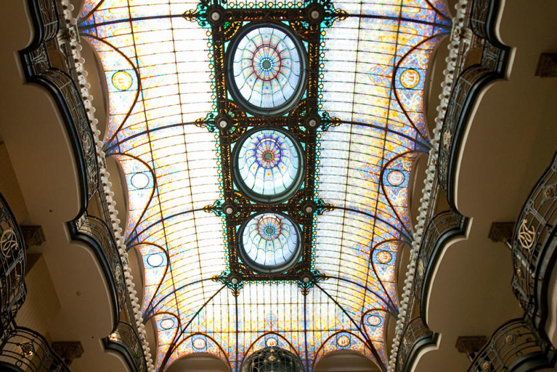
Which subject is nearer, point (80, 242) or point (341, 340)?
point (80, 242)

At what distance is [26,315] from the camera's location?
1377cm

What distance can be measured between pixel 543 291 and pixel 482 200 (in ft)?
13.4

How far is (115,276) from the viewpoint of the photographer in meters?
15.6

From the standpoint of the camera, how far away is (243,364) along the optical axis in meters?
21.8

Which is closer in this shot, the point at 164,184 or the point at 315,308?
the point at 164,184

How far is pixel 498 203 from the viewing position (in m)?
13.5

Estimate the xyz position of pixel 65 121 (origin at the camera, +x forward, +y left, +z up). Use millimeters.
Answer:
(11921, 5451, 1641)

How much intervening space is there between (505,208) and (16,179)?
14.0 metres

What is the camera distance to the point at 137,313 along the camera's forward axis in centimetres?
1864

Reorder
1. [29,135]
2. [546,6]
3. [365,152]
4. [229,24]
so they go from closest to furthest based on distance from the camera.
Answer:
[546,6] → [29,135] → [229,24] → [365,152]

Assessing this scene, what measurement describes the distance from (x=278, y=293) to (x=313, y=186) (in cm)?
639

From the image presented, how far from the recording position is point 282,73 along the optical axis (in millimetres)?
17133

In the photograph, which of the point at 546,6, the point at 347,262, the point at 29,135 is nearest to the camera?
the point at 546,6

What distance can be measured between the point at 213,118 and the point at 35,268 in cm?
787

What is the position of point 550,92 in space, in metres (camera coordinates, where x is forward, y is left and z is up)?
(11.47, -6.62, 2.29)

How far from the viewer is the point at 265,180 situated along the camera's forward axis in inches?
778

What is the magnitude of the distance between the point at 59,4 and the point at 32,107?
2.93m

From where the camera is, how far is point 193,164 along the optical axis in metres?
18.8

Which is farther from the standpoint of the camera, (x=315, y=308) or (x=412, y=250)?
(x=315, y=308)

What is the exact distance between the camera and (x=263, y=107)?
58.1ft

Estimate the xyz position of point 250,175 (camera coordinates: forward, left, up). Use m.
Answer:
(19.54, 1.18, 0.43)

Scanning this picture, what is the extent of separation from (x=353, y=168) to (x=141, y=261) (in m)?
9.94
